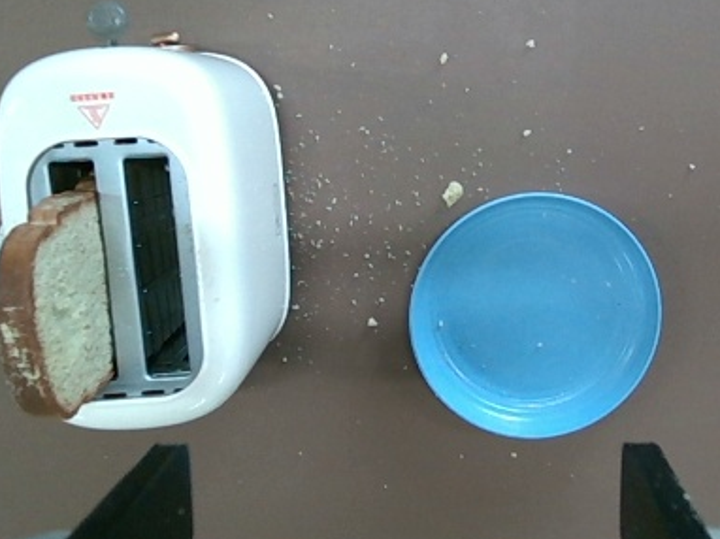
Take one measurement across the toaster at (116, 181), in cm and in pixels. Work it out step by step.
Real size ≈ 21.7 cm
Edge pixels: (105, 46), (137, 427)
Size in the image = √((137 − 105)² + (427 − 46)²) = 382 px
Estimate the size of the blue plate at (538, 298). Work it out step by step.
Real size ≈ 19.6 cm
Edge pixels: (411, 315), (660, 315)
Size in the image = 660 − 411 = 249 px
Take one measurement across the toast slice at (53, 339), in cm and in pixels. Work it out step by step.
Real size ≈ 10.7 cm
Edge pixels: (41, 203), (61, 417)
Size in the image = √((61 − 41)² + (417 − 203)²) = 215 px
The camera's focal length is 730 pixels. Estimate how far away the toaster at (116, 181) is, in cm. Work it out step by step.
Depth = focal length × real size / size in the image = 730 × 21.7 / 382 = 41.5 cm
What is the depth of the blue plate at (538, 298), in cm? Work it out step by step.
Depth = focal length × real size / size in the image = 730 × 19.6 / 249 = 57.5 cm
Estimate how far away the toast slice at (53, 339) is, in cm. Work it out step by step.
Depth = focal length × real size / size in the image = 730 × 10.7 / 215 = 36.3 cm
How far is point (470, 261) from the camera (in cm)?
57.6
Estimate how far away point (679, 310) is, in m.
0.601
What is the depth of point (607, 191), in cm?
58.6
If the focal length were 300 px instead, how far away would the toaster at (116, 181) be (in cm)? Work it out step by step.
Depth = focal length × real size / size in the image = 300 × 21.7 / 382 = 17.0 cm
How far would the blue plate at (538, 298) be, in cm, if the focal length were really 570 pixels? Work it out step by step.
Depth = focal length × real size / size in the image = 570 × 19.6 / 249 = 44.9 cm
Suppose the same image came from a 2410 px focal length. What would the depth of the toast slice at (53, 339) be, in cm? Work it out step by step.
Depth = focal length × real size / size in the image = 2410 × 10.7 / 215 = 119.9 cm
